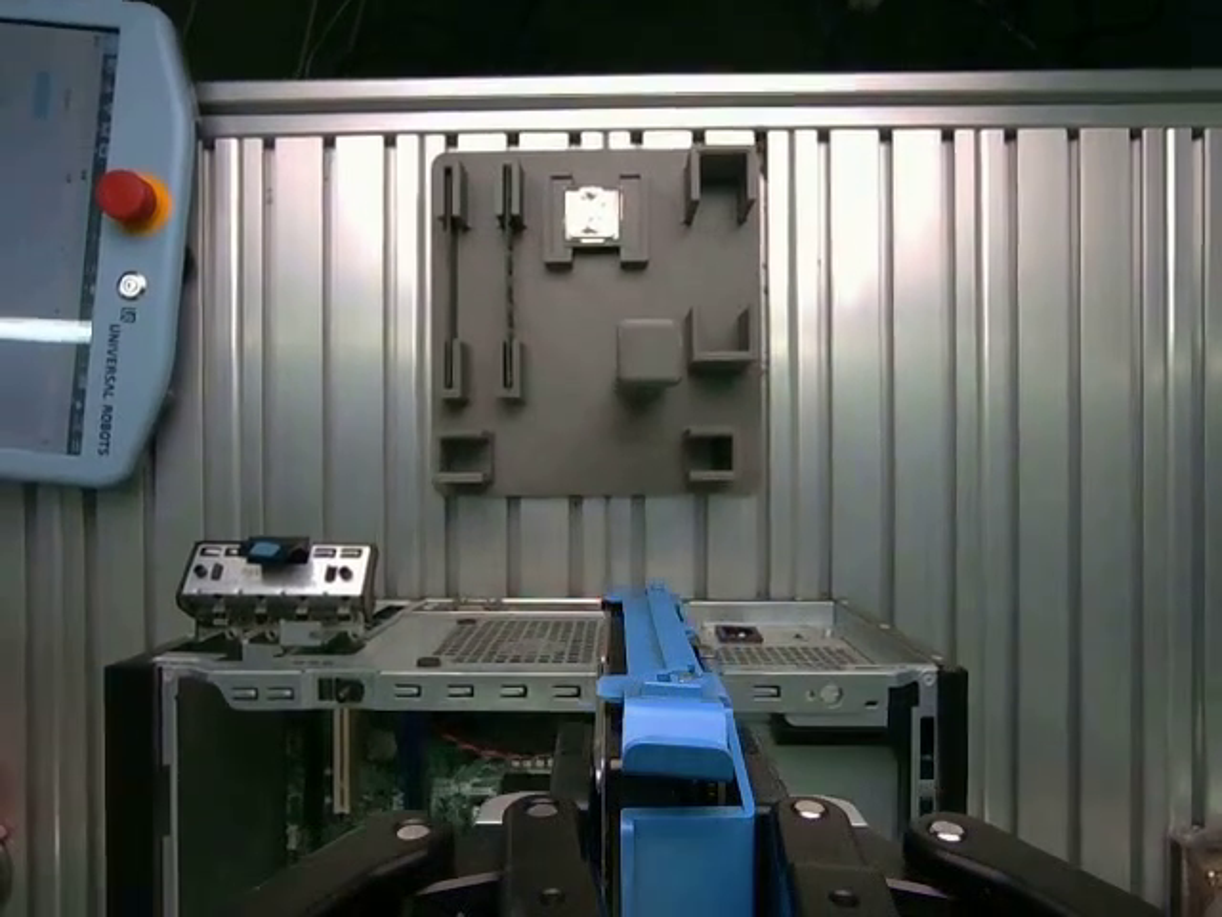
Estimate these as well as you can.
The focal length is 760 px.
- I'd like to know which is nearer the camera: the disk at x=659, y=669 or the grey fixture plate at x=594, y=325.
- the disk
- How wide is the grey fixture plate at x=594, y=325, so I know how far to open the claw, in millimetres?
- Roughly 202 mm.
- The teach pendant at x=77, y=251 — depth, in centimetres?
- 45.5 cm.
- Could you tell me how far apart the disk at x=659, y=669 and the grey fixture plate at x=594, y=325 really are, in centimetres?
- roughly 34.4 cm
